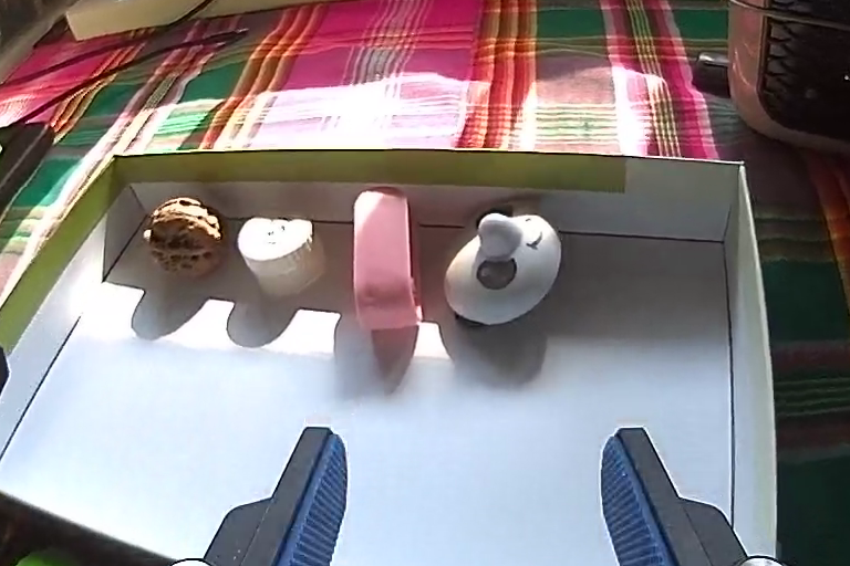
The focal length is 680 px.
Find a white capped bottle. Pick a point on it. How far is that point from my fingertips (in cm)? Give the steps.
Where the fingertips would meet: at (472, 461), depth ≈ 12.9 cm
White capped bottle: at (282, 249), depth ≈ 22.2 cm
Forward = object depth − fingertip depth = 22.2 − 12.9 = 9.3 cm
Right of the fingertips ≈ -6.3 cm
Down from the fingertips ≈ -4.5 cm
Total distance = √(forward² + right² + down²) = √(9.3² + (-6.3)² + (-4.5)²) = 12.1 cm
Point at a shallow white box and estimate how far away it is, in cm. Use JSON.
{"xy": [750, 329], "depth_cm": 16.9}
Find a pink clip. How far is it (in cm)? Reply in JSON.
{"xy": [385, 269], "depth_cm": 20.6}
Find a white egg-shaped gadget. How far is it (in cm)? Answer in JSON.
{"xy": [504, 263], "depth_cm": 20.3}
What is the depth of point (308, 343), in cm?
21.8
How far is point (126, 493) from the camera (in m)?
0.186
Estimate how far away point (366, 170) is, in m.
0.232
